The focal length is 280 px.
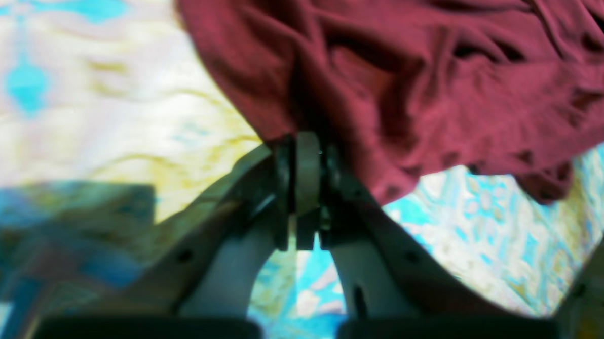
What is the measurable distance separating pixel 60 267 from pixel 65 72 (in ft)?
0.200

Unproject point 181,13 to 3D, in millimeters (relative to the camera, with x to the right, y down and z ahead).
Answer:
(-46, -59, 104)

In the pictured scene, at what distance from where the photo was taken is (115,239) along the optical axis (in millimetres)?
92

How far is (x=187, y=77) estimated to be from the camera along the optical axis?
104mm

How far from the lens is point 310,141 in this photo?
100mm

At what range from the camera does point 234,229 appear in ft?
0.235

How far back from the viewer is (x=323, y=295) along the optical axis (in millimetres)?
131

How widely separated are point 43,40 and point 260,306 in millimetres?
120

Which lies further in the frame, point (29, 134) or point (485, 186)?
point (485, 186)

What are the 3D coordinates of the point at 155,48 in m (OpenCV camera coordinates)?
(-0.053, -0.044, 0.099)

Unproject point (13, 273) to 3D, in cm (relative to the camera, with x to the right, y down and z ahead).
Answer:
(-8.4, 3.0, 7.9)

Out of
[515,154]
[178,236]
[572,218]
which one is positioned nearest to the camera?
[178,236]

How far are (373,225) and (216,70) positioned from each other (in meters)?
0.084

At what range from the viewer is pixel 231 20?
0.367 feet

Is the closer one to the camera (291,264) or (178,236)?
(178,236)

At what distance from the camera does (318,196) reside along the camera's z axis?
0.097 meters

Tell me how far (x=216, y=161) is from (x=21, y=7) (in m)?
0.073

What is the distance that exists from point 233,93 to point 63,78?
0.178 feet

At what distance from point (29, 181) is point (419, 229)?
178 mm

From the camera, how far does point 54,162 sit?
84 mm

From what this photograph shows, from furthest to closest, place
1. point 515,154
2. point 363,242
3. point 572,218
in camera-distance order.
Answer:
1. point 572,218
2. point 515,154
3. point 363,242

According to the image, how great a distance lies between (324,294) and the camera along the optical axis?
0.131 m

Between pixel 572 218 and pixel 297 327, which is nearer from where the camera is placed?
pixel 297 327
